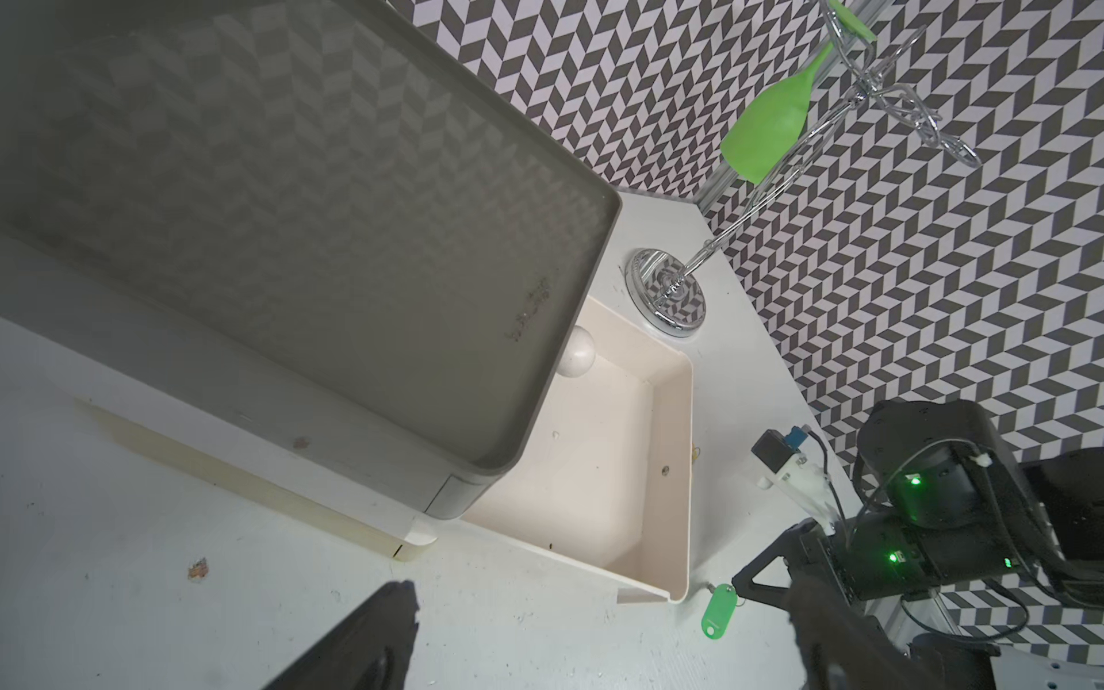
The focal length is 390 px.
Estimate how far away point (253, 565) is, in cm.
24.8
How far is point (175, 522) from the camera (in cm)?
23.8
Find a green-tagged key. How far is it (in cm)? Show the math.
Pixel: (722, 605)
Opposite edges: (710, 638), (730, 585)
Apparent size = sqrt((730 - 710)**2 + (638 - 585)**2) = 57 px
Actual size ~ 5.5 cm
Distance from the camera = focal length * actual size / apparent size = 390 * 5.5 / 57 = 37.6 cm
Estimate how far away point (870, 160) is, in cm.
68.9
